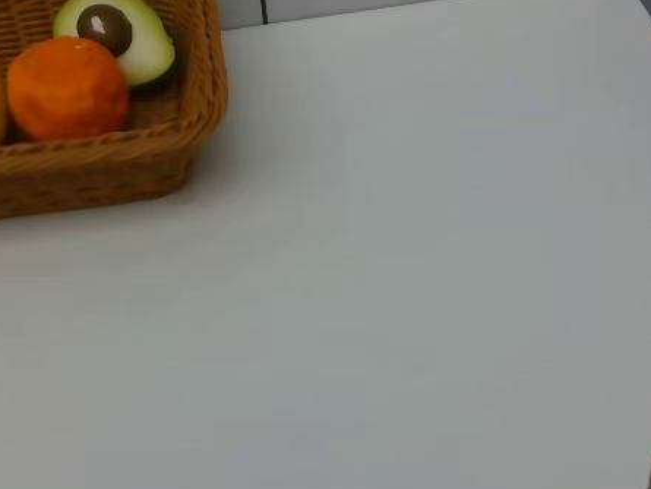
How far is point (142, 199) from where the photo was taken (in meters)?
0.545

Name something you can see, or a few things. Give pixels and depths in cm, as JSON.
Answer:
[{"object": "tan basket", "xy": [25, 180], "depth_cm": 50.0}]

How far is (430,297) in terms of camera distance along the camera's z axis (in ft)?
1.584

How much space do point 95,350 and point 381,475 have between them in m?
0.168

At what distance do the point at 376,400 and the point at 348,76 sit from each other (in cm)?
27.0

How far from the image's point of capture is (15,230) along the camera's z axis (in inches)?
21.07

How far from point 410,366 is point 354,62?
10.56 inches

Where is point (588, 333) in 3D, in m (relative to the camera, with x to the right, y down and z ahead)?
(0.134, 0.046, 0.462)

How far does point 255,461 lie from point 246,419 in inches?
0.97

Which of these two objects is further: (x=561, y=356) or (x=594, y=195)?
(x=594, y=195)

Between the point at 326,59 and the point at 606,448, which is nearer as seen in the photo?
the point at 606,448

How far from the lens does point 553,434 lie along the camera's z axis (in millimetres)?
421

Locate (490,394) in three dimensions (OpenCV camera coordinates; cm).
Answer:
(8.1, 7.4, 43.8)

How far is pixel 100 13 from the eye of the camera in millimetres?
539

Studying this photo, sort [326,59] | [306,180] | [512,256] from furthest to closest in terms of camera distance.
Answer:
[326,59], [306,180], [512,256]

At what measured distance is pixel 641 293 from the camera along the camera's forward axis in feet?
1.571

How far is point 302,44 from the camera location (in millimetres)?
656

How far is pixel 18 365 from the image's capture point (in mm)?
464
